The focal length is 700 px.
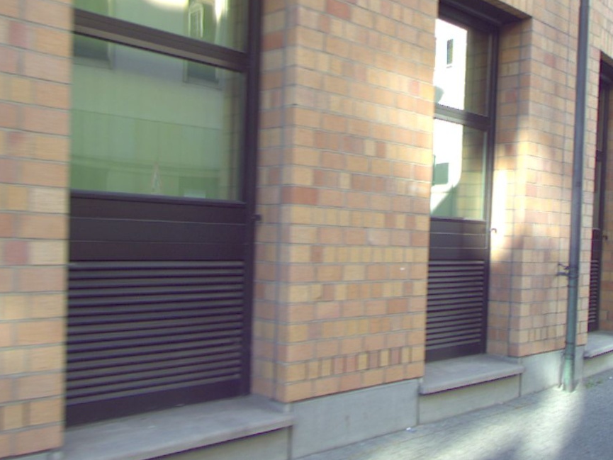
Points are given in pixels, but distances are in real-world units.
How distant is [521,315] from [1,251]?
4.89m

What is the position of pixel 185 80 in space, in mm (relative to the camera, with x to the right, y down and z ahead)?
(-796, -946, 4696)

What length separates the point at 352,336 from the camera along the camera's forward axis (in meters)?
5.01

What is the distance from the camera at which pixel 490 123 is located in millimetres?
6851

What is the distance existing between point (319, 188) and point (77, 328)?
1.77 metres

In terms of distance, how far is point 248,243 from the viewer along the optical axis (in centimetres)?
477

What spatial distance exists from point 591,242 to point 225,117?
4.60 m

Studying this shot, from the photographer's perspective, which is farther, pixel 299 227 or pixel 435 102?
pixel 435 102

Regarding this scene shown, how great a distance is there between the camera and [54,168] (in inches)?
151

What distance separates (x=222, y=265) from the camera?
4.65m

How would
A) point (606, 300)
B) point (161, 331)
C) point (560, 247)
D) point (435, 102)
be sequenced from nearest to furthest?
1. point (161, 331)
2. point (435, 102)
3. point (560, 247)
4. point (606, 300)

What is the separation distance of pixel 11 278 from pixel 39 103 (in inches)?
32.1

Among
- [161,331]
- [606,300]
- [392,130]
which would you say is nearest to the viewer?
[161,331]

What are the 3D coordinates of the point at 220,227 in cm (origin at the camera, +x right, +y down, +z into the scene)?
(-56, -2, 462)

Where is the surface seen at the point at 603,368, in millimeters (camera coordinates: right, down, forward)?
(3428, 1542, 7975)

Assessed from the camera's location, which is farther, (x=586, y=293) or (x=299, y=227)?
(x=586, y=293)

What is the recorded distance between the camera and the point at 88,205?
3981 millimetres

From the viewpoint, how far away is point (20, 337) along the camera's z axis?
11.1 feet

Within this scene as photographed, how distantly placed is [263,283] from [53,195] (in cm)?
170

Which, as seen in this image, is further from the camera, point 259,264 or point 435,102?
point 435,102

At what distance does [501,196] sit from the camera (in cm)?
685

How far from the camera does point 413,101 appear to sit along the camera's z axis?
17.8 feet

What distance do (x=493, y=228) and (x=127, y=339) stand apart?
13.1 feet
